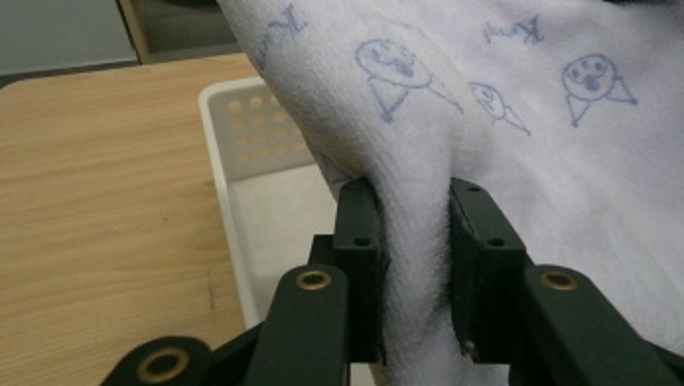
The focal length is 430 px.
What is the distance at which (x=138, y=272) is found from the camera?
11.35 inches

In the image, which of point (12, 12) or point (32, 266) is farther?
point (12, 12)

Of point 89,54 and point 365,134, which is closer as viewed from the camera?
point 365,134

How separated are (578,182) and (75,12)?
1.408 m

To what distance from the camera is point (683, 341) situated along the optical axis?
0.395 feet

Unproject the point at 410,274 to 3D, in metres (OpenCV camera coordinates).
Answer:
(0.014, 0.017, 0.089)

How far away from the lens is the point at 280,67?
0.093 m

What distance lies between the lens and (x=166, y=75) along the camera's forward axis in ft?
1.422

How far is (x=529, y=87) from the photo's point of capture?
146 mm

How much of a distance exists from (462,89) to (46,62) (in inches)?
58.20

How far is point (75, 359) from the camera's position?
250 mm

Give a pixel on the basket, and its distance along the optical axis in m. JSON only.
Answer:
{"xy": [243, 138], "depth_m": 0.318}

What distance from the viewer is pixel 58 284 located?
28.0 centimetres

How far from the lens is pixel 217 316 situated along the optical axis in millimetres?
271

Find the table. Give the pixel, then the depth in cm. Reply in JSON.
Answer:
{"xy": [85, 197], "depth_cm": 32.7}

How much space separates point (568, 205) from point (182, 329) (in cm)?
22.9

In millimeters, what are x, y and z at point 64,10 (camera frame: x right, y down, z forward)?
(-741, -488, 1173)

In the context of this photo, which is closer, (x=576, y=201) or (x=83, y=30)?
(x=576, y=201)

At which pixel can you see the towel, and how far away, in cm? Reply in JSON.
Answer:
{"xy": [539, 101], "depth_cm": 14.6}

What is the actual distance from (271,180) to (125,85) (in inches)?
7.54
